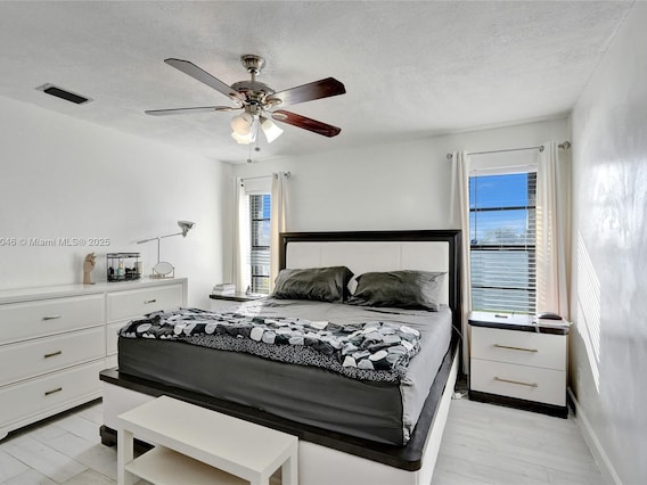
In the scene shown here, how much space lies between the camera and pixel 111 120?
3357 millimetres

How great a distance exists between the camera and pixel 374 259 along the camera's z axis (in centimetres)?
388

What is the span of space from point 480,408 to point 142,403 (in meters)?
2.54

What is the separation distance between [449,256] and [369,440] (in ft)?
7.82

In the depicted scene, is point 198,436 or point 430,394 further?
point 430,394

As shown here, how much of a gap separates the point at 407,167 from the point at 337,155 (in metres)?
0.89

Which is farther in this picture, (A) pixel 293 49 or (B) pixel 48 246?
(B) pixel 48 246

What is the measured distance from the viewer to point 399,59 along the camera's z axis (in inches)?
88.0

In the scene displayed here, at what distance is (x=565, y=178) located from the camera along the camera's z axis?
10.4ft

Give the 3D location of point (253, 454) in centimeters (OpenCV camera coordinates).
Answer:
(-30, 91, 153)

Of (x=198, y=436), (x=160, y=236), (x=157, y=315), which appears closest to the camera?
(x=198, y=436)

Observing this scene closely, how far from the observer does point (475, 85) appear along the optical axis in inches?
102

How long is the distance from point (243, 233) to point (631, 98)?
422 centimetres

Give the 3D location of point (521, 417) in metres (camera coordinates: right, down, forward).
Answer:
(1.55, 1.37, 2.76)

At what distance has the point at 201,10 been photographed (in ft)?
5.84

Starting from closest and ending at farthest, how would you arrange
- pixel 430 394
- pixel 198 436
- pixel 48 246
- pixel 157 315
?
1. pixel 198 436
2. pixel 430 394
3. pixel 157 315
4. pixel 48 246

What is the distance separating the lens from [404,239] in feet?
12.5

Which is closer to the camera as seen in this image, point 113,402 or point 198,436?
point 198,436

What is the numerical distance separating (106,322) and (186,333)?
5.07 feet

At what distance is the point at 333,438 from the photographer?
162 cm

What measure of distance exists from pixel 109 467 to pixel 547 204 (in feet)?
12.7

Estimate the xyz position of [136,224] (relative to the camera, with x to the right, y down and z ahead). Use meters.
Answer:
(-2.04, -0.19, 3.91)

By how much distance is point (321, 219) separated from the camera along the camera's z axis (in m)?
4.45
